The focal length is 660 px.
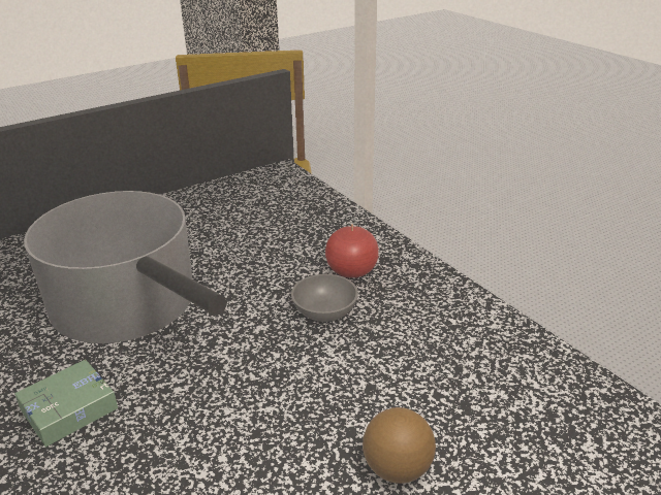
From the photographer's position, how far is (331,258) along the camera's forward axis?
0.919m

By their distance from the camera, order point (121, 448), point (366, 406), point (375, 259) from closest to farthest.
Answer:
point (121, 448) < point (366, 406) < point (375, 259)

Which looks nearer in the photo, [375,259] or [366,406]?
[366,406]

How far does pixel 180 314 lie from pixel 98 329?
107 millimetres

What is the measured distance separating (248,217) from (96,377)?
0.433 meters

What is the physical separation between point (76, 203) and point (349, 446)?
513mm

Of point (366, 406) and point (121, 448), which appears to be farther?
point (366, 406)

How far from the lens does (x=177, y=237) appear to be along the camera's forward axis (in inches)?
32.67

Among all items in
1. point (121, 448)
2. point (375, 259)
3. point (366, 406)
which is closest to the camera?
point (121, 448)

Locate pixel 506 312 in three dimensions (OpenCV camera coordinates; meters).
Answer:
(0.232, 0.086, 0.873)

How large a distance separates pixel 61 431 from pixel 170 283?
19.1 centimetres

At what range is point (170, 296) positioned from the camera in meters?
0.847

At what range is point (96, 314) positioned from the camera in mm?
804

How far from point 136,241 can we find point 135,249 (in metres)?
0.013

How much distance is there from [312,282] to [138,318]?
231 millimetres

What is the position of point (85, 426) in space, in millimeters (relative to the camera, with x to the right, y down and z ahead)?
(-265, 194, 713)

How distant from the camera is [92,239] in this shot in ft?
3.124

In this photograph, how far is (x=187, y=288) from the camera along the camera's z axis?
69.7 centimetres

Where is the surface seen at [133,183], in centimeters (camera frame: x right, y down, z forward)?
(-34.0, -11.1, 114.0)

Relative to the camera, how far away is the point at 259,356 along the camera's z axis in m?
0.806

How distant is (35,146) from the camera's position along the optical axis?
40.21 inches

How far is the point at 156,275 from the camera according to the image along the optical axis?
2.452ft
